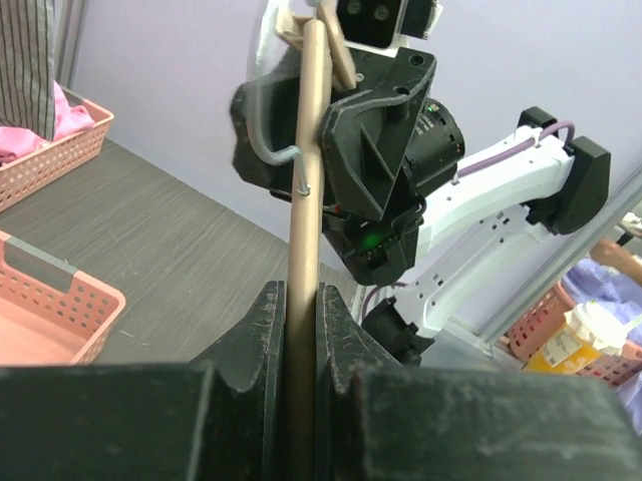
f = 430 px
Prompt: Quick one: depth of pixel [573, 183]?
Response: 442 mm.

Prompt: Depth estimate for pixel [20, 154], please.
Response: 559 mm.

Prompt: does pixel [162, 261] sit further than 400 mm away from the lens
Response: Yes.

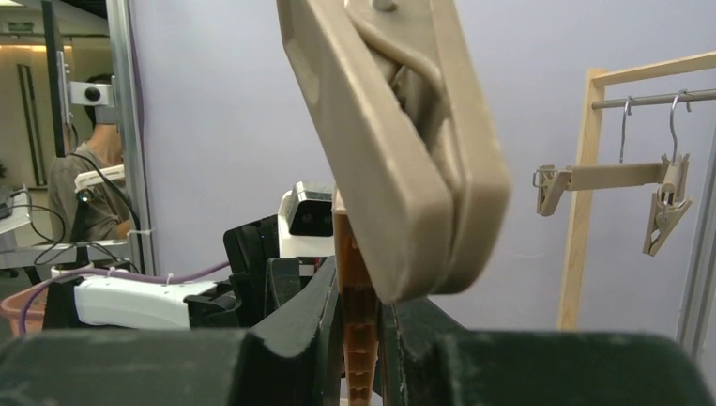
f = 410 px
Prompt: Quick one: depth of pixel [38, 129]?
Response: 4371 mm.

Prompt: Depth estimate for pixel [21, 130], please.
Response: 4383 mm.

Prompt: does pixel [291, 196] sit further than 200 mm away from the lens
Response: Yes.

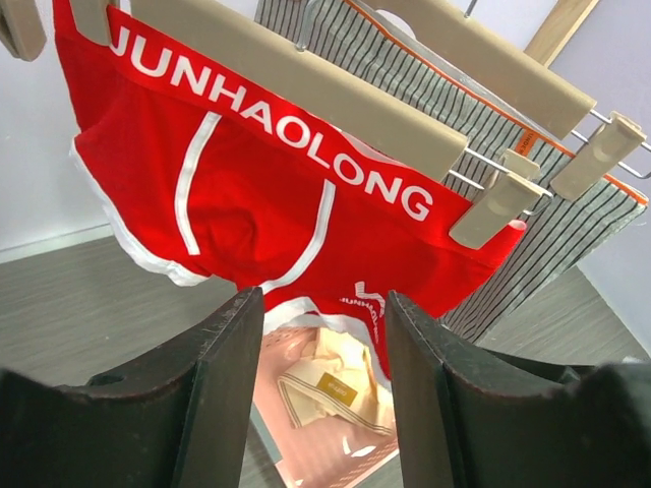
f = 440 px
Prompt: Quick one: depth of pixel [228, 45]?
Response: 225 mm.

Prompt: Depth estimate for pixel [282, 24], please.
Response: 349 mm.

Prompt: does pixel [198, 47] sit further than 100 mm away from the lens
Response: Yes.

